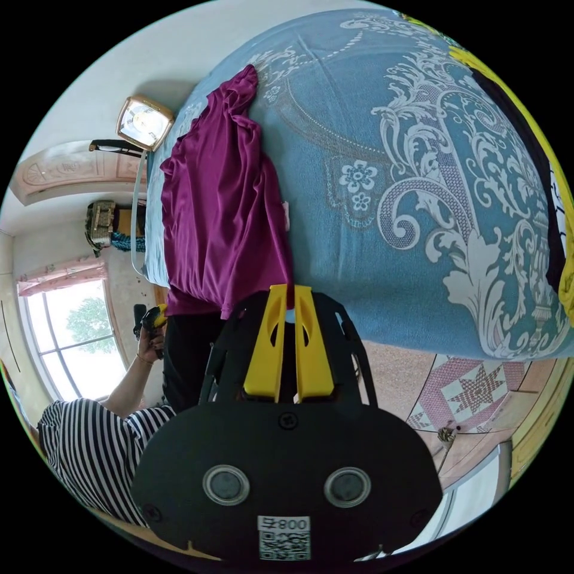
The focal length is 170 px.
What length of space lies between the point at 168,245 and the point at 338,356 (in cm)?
64.2

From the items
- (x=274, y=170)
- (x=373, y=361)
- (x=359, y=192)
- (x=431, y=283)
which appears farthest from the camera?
(x=373, y=361)

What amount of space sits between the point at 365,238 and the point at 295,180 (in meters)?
0.121

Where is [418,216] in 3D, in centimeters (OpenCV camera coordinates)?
(12.4, -7.2, 12.2)

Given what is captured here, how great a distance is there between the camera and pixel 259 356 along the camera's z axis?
0.071 meters

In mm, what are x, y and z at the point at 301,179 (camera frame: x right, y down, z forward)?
(16, -145, 188)

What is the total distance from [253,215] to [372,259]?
0.167 meters

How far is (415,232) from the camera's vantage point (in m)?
0.126

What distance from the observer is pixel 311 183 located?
0.597 feet

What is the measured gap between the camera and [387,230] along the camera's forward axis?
0.467 ft

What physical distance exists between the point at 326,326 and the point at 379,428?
55 mm

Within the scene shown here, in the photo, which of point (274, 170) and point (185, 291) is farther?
point (185, 291)

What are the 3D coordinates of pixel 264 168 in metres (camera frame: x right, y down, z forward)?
(-0.035, -0.179, 0.203)

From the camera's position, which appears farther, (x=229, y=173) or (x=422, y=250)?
(x=229, y=173)

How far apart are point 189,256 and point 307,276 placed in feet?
1.155

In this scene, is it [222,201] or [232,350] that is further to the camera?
[222,201]

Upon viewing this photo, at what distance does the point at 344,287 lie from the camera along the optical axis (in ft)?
0.593

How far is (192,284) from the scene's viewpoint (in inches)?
15.86

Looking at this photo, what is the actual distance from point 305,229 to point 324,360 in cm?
16.7

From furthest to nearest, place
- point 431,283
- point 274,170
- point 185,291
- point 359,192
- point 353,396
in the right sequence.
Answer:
1. point 185,291
2. point 274,170
3. point 359,192
4. point 431,283
5. point 353,396

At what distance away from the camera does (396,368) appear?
0.668 m

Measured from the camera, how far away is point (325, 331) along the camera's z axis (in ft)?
0.273

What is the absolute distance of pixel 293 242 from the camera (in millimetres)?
211
